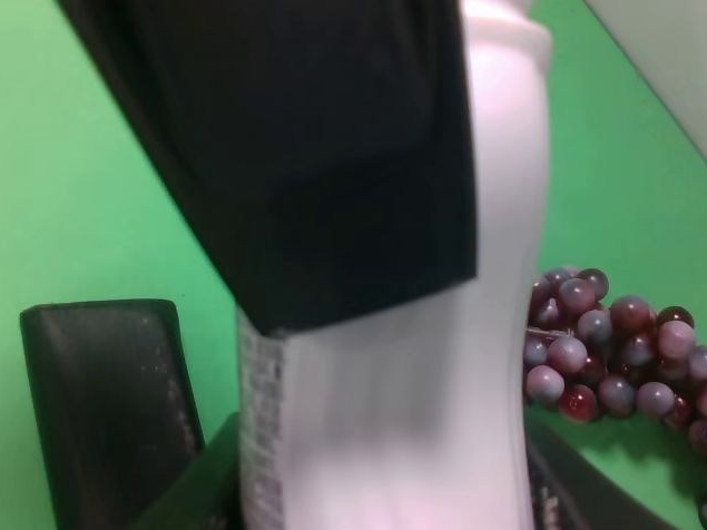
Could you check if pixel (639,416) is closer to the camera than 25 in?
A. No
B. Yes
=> B
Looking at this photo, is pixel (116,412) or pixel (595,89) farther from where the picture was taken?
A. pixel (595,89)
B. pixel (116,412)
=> A
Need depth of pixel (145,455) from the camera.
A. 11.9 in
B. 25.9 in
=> A
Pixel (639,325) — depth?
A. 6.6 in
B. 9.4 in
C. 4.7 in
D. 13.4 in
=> D
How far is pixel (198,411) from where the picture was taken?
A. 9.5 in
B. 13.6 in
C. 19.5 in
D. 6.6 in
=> B
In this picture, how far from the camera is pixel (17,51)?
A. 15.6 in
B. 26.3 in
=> A
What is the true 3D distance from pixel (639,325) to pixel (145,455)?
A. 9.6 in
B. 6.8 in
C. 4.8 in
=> A
